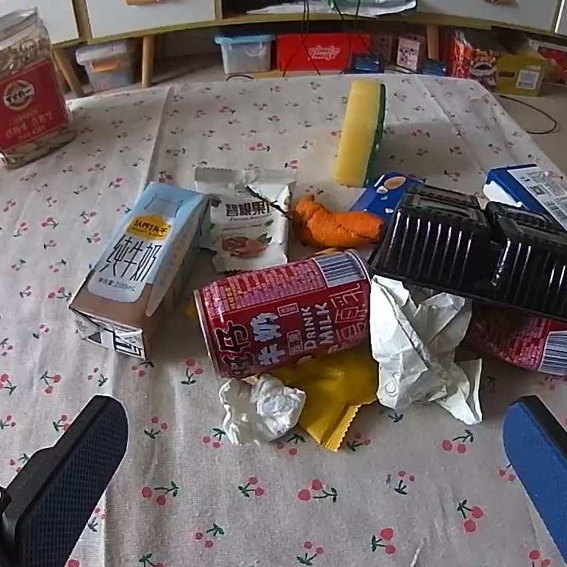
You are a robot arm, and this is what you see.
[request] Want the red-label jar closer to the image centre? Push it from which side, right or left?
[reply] left
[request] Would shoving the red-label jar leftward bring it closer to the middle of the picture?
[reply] no
